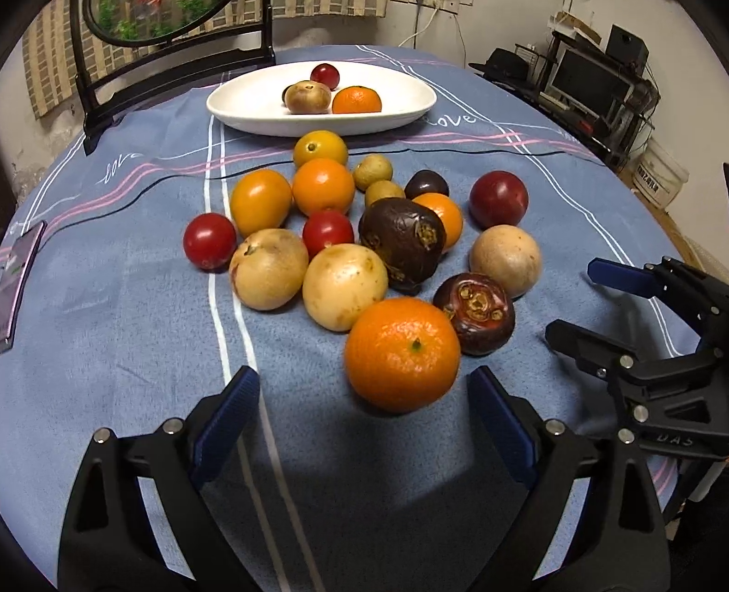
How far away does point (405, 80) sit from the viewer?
0.948 feet

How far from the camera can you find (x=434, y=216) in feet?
0.395

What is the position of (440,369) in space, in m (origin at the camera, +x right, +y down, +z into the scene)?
(0.026, 0.025, 0.092)

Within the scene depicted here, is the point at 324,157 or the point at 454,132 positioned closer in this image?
the point at 324,157

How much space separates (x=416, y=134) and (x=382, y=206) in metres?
0.170

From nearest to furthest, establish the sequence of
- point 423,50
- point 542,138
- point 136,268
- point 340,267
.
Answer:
point 340,267
point 136,268
point 542,138
point 423,50

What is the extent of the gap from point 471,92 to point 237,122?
0.359 meters

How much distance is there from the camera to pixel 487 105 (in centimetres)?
31.3

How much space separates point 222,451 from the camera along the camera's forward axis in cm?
7.3

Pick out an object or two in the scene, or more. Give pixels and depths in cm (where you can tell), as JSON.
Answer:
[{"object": "large dimpled orange mandarin", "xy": [403, 351], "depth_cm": 9.2}, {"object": "purple smartphone", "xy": [14, 278]}, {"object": "larger dark wrinkled fruit", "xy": [403, 241], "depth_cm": 12.0}, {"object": "white glazed oval dish", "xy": [252, 103], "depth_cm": 26.0}]

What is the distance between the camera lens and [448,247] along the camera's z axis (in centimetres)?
14.5

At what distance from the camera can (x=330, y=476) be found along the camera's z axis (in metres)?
0.095

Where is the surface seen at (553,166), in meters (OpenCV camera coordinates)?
(0.214, -0.144, 0.244)

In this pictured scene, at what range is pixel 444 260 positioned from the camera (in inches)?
6.22

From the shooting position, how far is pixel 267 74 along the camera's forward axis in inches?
11.16

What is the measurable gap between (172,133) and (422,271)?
0.323 meters

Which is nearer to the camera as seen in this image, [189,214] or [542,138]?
[189,214]

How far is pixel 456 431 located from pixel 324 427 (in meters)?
0.056
